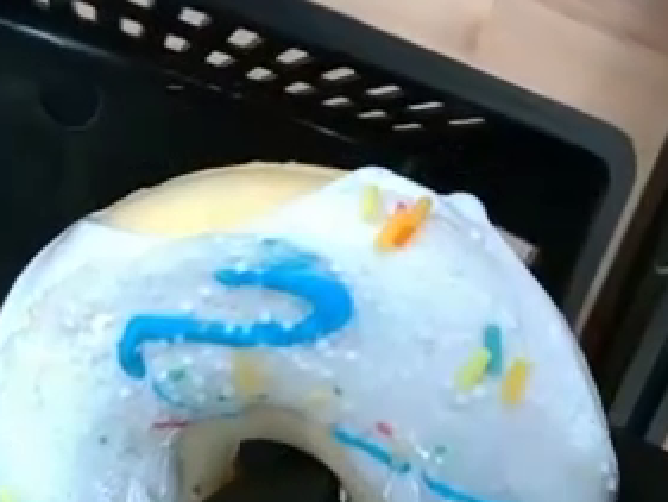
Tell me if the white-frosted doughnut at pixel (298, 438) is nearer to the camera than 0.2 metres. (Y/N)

Y.

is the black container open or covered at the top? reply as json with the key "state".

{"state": "open"}

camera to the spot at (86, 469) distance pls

Approximately 0.086 metres.

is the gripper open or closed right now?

i can't tell, since the gripper's fingers aren't clearly visible in the photo.

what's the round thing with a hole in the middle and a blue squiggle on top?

it's a doughnut with white icing and colourful sprinkles.

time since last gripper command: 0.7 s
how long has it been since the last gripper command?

0.7 s

